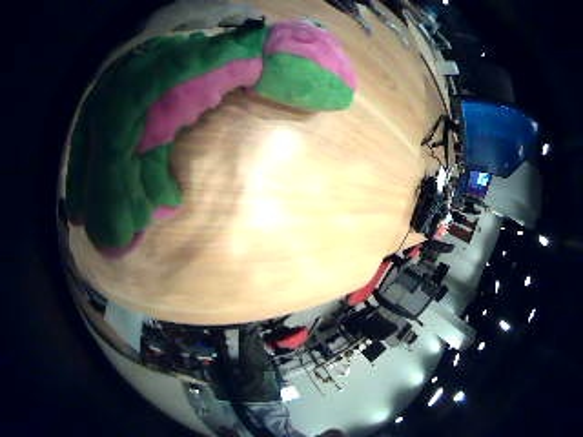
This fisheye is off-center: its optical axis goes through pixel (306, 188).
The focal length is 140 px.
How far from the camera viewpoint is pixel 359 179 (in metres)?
0.161

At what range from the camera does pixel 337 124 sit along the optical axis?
0.125m

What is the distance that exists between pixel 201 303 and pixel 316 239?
0.169m

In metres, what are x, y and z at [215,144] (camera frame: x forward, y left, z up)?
(0.085, 0.064, 0.039)

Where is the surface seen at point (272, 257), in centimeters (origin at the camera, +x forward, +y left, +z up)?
(13.8, 3.3, -6.5)

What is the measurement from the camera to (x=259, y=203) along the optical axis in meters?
0.115

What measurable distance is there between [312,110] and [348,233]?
162mm

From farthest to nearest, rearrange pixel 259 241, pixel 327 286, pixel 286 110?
pixel 327 286 > pixel 259 241 > pixel 286 110

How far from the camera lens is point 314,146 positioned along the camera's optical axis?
0.121 meters

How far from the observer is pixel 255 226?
0.391 feet

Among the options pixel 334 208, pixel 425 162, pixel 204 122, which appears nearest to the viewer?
pixel 204 122

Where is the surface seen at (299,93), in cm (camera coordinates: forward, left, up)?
(6.2, 0.2, 5.6)

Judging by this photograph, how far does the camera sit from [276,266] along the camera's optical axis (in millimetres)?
144

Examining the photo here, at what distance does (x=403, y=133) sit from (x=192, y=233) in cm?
31.0

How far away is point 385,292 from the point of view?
2.919m

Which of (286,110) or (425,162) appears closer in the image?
(286,110)

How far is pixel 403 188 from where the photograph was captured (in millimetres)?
227

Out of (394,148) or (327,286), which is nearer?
(394,148)

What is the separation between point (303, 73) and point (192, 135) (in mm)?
85

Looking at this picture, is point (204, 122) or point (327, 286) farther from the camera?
point (327, 286)

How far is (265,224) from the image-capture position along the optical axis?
123mm

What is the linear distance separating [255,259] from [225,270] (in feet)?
0.115

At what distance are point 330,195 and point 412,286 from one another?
13.969ft
